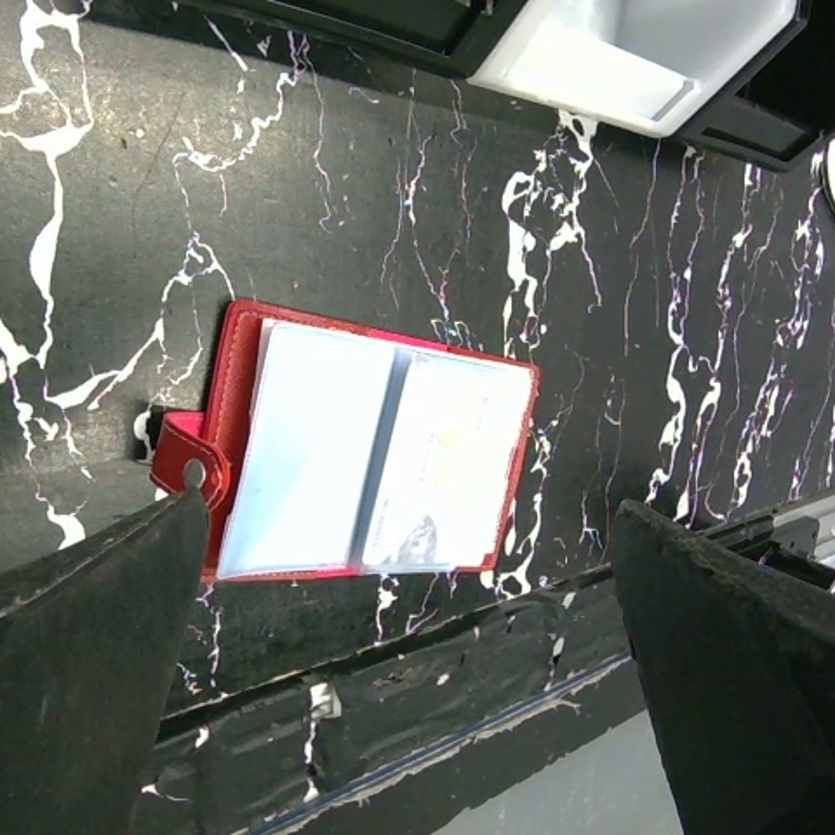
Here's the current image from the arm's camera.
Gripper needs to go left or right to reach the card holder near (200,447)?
Left
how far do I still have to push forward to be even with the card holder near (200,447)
Around 4.4 centimetres
